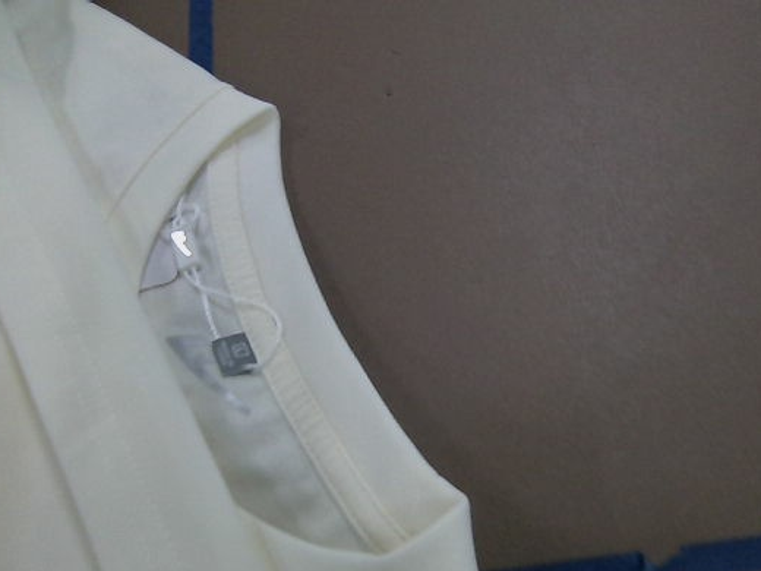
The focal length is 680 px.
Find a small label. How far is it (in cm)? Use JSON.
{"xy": [234, 355], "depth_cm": 21.6}
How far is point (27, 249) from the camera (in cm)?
22.5
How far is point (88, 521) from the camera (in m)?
0.194
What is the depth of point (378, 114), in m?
0.261
